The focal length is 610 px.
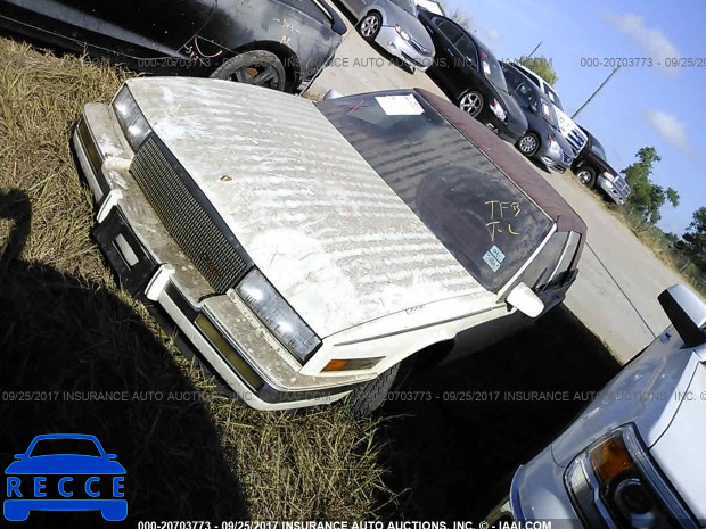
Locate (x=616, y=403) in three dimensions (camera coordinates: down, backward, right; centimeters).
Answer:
(66, -292, 126)

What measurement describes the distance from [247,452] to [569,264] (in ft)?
10.3

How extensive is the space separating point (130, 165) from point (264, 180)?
2.46 feet

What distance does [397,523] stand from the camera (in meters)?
3.28

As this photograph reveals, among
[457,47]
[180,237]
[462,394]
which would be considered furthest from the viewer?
[457,47]

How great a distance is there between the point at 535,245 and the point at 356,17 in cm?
783

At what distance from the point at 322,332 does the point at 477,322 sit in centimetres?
131

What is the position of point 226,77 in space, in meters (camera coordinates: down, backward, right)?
(-1.50, -4.88, -1.02)

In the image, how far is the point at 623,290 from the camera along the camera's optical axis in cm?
1008

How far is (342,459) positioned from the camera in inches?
131

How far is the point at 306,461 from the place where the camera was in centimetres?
317

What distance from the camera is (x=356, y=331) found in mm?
2726

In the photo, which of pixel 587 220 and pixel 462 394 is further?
pixel 587 220

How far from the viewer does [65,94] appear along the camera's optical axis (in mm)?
4112

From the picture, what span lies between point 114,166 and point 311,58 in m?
2.86

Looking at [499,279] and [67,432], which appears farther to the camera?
[499,279]

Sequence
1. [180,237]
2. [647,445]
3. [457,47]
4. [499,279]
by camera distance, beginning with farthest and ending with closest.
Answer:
[457,47] → [499,279] → [180,237] → [647,445]

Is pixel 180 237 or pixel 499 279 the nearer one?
pixel 180 237

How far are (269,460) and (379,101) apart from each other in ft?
8.62

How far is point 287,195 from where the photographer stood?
3.06m

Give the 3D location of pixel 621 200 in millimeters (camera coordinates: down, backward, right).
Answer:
(-1669, -15987, 7016)

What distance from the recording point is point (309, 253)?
283 centimetres

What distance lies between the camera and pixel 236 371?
9.18ft
